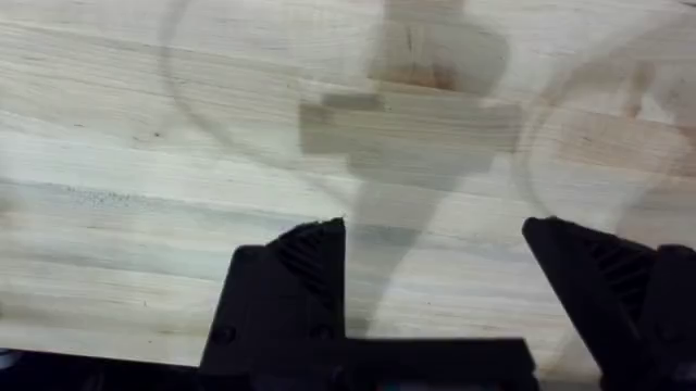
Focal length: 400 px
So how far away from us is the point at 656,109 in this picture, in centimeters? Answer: 34.2
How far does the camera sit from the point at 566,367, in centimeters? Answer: 47.3
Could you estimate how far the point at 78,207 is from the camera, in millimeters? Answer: 384
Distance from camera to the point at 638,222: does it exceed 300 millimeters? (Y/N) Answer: Y
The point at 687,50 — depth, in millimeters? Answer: 322
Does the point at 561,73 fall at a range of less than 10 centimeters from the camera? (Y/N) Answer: N
